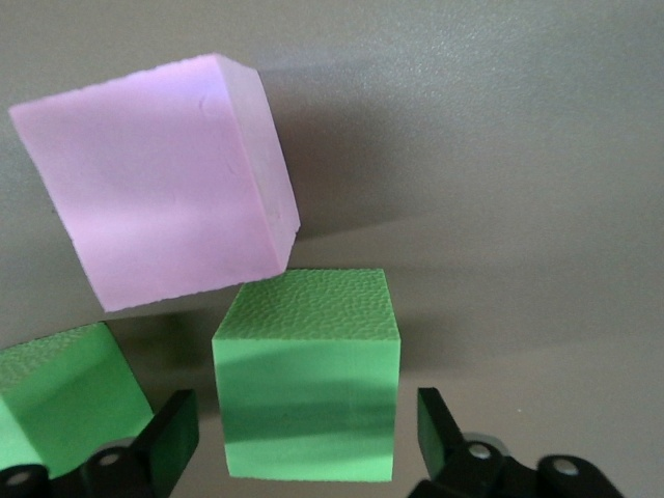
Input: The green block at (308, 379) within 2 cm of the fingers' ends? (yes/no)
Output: no
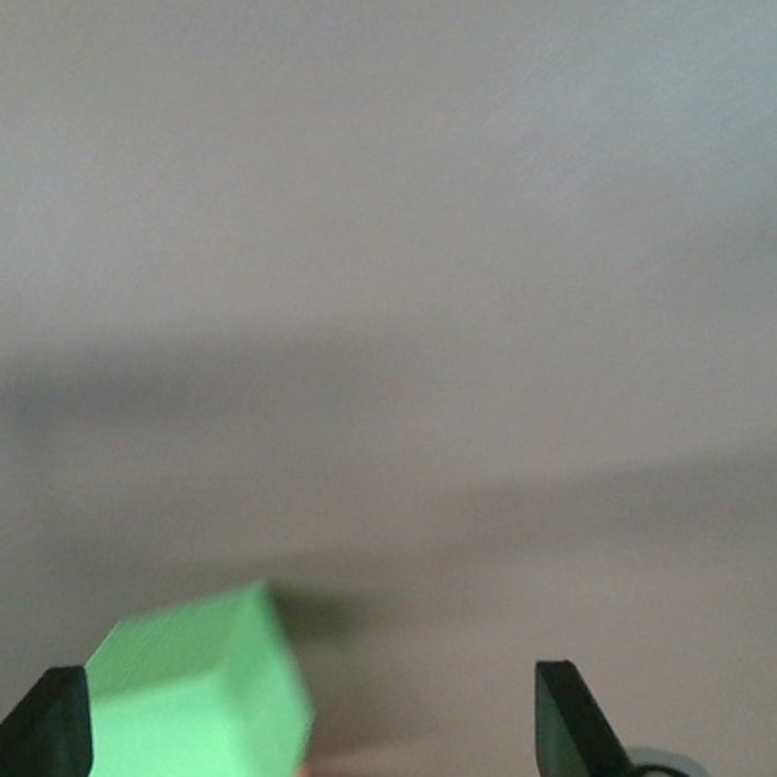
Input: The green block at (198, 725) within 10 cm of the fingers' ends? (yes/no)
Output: yes
